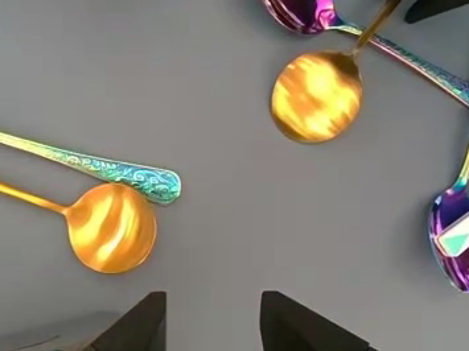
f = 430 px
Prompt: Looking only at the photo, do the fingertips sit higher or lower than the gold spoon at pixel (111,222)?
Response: In the photo, the fingertips appear lower than the gold spoon at pixel (111,222).

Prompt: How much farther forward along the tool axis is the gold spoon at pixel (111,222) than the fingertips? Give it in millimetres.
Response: Estimated 118 mm.

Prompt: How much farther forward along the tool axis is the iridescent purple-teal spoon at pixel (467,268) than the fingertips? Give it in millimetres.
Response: Estimated 132 mm.

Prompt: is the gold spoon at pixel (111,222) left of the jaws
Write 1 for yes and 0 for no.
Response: 1

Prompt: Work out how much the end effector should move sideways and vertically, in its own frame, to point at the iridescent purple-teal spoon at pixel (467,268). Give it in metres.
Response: Move 0.163 m to the right and 0.049 m down.

